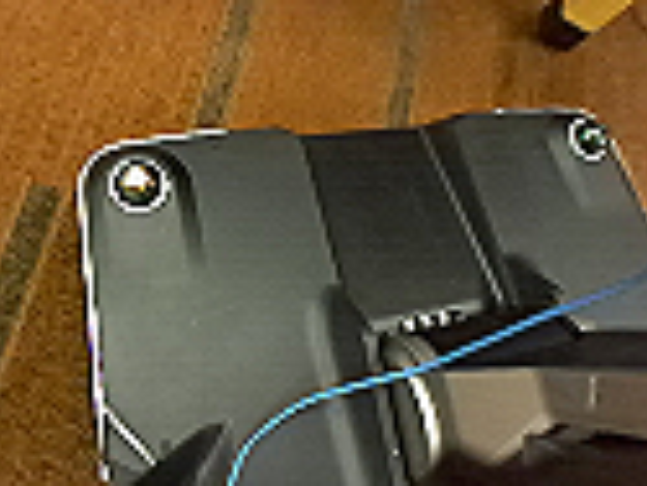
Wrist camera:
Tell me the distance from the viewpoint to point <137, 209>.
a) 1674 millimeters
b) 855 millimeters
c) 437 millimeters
c) 437 millimeters
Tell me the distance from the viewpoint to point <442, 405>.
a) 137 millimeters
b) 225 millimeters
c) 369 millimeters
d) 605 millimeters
c) 369 millimeters
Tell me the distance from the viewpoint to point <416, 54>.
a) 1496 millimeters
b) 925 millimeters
b) 925 millimeters
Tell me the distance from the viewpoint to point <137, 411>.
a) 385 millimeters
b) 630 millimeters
a) 385 millimeters
